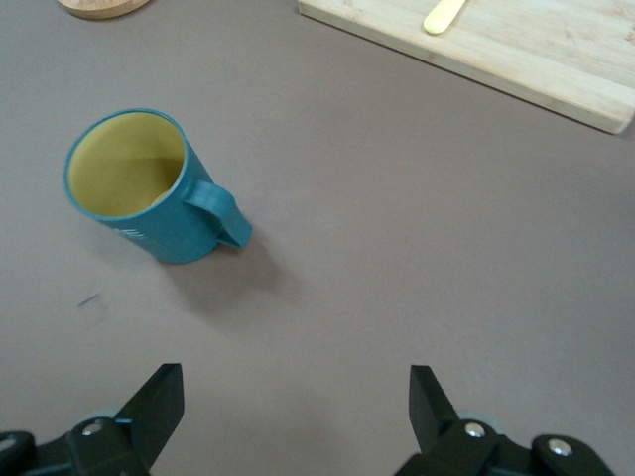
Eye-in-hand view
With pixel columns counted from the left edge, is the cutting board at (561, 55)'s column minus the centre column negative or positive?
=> Positive
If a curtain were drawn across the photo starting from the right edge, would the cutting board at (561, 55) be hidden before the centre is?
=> Yes
